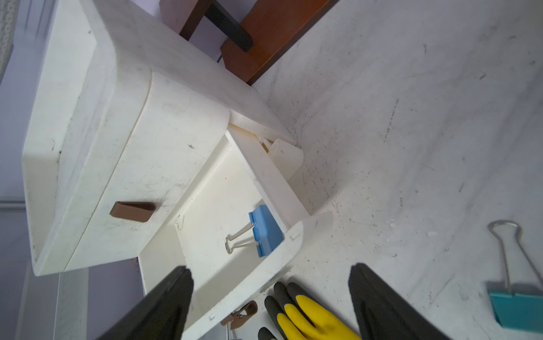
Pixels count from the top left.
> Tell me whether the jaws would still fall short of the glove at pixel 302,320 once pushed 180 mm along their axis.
No
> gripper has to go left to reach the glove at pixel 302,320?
No
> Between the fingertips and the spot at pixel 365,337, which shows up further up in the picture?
The fingertips
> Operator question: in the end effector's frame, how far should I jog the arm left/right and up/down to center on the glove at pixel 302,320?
Right 46 mm / down 197 mm
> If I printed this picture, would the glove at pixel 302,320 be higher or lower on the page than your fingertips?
Lower
